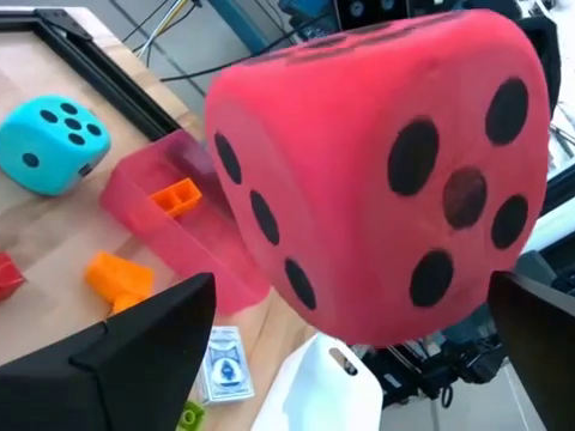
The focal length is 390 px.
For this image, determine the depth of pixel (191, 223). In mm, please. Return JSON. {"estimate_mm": 608}
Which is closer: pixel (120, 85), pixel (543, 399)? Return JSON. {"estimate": "pixel (543, 399)"}
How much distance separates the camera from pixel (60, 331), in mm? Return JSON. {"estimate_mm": 386}
